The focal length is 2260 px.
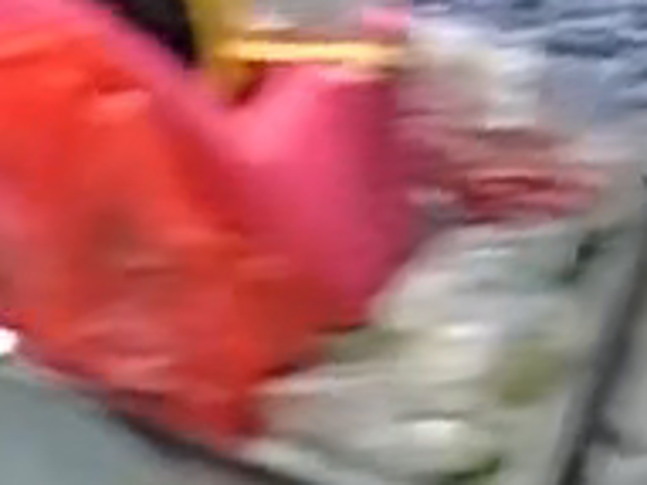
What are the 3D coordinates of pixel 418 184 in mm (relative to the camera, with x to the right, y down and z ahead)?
(33, -20, 809)

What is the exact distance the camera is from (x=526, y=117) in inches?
31.95

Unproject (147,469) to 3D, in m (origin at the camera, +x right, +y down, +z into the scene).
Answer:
(-0.057, 0.073, 0.728)

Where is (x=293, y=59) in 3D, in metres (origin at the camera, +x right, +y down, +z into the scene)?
(-0.011, -0.062, 0.774)

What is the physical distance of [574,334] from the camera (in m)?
0.78

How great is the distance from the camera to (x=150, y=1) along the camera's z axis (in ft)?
2.56

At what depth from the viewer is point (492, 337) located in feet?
2.50

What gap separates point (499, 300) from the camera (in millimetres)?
778

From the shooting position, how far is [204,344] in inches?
28.22

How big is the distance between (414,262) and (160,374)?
12.9cm

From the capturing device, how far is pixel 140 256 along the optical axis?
714 mm

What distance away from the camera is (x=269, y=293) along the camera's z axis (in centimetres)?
74.6

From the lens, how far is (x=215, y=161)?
0.77 metres

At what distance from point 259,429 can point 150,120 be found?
0.10 metres

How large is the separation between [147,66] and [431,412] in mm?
149

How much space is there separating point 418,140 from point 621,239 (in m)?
0.08
